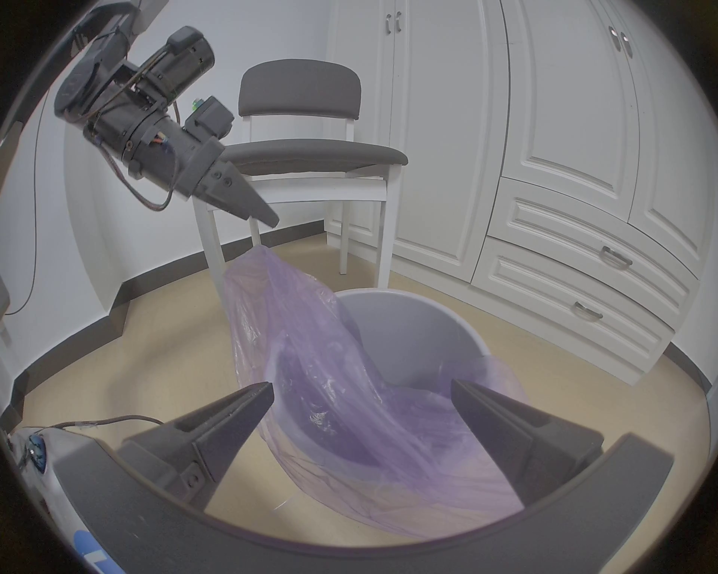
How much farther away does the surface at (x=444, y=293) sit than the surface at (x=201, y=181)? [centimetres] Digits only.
61.2
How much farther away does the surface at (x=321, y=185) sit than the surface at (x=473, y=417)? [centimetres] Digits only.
22.6
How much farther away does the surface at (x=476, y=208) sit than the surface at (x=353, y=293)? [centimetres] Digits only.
25.0
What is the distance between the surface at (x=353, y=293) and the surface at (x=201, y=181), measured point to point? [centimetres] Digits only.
21.3
